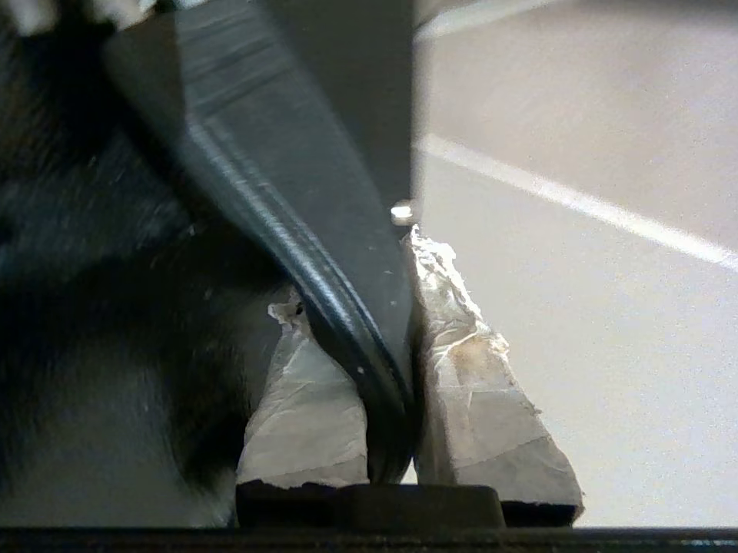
pixel (705, 324) camera distance:
15.8 in
pixel (599, 507)/pixel (619, 31) farther from lens:
pixel (599, 507)
spatial distance pixel (599, 507) to pixel (701, 443):
3.4 in
distance camera to pixel (686, 83):
10.8 in
measured distance pixel (619, 31) to pixel (623, 308):
9.5 in
measured depth of pixel (623, 308):
17.0 in
